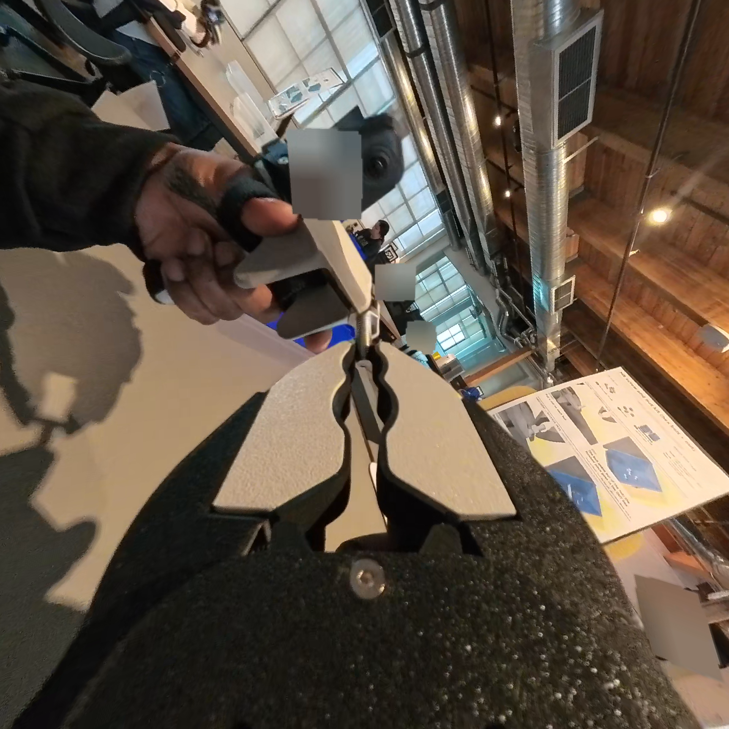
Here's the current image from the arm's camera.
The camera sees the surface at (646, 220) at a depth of 3.2 m.
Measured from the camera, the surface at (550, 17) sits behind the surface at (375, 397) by 1.0 m.
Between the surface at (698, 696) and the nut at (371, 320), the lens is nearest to the nut at (371, 320).
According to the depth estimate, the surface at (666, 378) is 3.7 m from the camera.
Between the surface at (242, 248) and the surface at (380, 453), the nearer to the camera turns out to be the surface at (380, 453).
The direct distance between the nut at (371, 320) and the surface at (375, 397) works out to 0.8 m.
